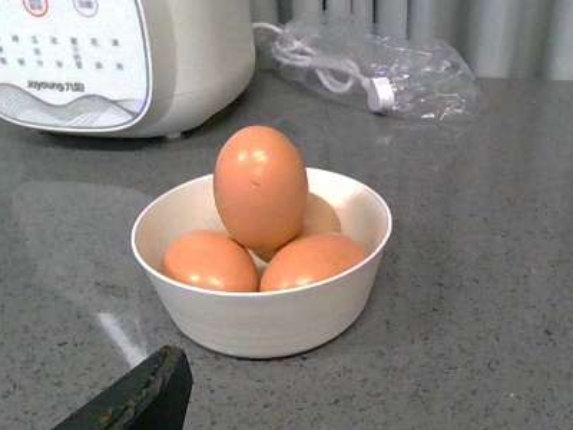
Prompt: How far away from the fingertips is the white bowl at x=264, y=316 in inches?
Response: 5.3 inches.

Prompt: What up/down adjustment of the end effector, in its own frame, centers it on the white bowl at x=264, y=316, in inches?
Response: 2.8 inches down.

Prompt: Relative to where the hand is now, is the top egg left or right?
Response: Left.

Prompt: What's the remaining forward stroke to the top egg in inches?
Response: 5.7 inches.

